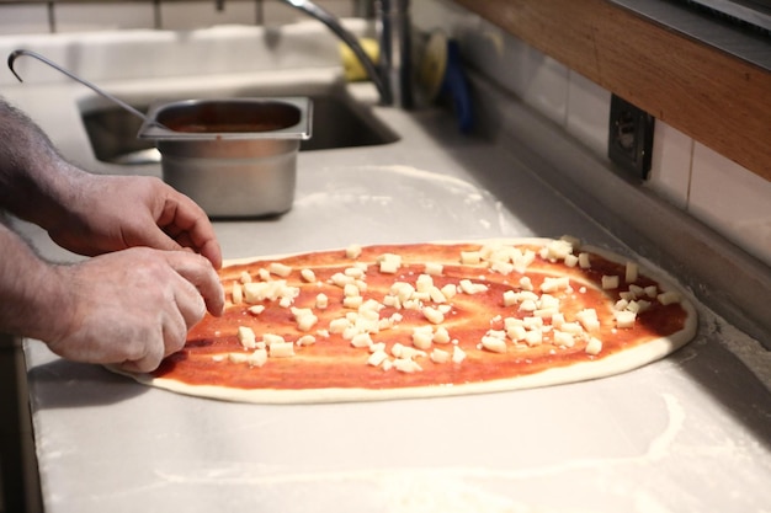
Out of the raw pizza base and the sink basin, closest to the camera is the raw pizza base.
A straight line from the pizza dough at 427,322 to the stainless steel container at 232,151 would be 1.0 ft long.
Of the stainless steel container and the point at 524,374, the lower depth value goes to the point at 524,374.
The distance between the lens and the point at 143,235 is 4.4 ft.
